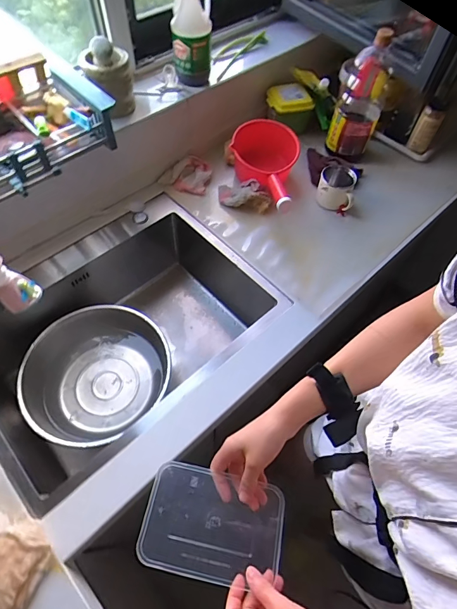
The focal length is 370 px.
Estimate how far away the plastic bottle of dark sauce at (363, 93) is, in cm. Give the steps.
Endpoints: (382, 26), (353, 159)
Actual size ≈ 35.1 cm
Size in pixels = √((382 - 353)² + (159 - 26)²) = 136 px
Distance = focal length · actual size / size in pixels = 370 · 35.1 / 136 = 95.5 cm
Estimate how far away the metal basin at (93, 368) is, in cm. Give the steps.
Endpoints: (17, 375), (171, 375)
Actual size ≈ 35.8 cm
Size in pixels = 171 - 17 = 154 px
Distance = focal length · actual size / size in pixels = 370 · 35.8 / 154 = 86.0 cm
